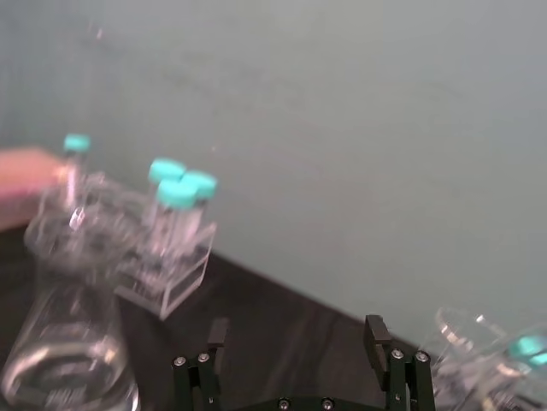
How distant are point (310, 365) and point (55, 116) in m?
0.872

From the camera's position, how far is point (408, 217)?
25.33 inches

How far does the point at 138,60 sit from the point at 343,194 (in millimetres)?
532

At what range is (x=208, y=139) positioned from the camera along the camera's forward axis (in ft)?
2.418

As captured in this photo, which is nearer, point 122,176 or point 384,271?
point 384,271

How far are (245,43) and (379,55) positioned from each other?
0.250m

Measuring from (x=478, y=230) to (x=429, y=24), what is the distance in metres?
0.365

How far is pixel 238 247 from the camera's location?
2.640 ft

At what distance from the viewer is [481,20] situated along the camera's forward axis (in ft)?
1.670

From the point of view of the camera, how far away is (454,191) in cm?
60.0

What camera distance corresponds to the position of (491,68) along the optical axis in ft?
1.719

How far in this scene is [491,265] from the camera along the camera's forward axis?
2.027 feet

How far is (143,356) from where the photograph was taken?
0.400 meters

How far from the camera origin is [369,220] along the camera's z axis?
0.671 metres

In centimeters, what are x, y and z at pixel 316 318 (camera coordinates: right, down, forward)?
(7.3, 18.9, 56.3)

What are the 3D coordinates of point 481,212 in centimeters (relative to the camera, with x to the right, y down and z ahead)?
(37.2, 1.2, 59.5)

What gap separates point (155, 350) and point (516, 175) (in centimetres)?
61.6

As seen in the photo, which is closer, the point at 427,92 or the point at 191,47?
the point at 427,92

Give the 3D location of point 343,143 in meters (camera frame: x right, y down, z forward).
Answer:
(0.134, -0.119, 0.641)

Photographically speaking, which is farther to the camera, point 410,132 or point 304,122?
point 304,122

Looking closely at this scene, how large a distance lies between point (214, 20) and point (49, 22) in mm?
440

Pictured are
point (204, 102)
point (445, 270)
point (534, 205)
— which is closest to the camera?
point (534, 205)

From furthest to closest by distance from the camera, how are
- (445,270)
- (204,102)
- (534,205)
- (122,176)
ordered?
(122,176), (204,102), (445,270), (534,205)
